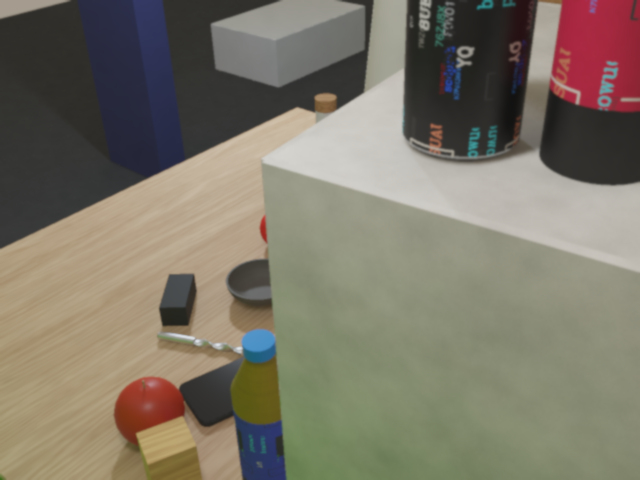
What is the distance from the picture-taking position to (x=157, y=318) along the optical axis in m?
0.969

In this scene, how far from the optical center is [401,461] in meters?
0.450

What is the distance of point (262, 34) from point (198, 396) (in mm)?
3021

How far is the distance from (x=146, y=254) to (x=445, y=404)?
0.776 metres

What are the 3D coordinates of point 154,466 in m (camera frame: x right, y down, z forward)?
(-0.157, 0.215, 0.685)

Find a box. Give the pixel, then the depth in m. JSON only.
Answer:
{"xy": [178, 300], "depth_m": 0.949}

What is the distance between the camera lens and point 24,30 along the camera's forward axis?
15.201ft

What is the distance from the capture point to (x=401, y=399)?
1.385ft

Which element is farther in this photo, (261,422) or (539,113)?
(261,422)

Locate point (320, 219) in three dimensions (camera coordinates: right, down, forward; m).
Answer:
(0.000, -0.011, 0.390)

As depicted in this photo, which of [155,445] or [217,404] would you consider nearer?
[155,445]

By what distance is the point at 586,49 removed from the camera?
33.5 centimetres

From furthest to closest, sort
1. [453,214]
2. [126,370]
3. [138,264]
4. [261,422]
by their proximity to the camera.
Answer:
[138,264], [126,370], [261,422], [453,214]

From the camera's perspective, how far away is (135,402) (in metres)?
0.750

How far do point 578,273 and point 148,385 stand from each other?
55.5cm

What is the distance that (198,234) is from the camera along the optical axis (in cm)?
114.4

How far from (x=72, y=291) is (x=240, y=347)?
0.287 m

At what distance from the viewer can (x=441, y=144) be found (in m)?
0.383
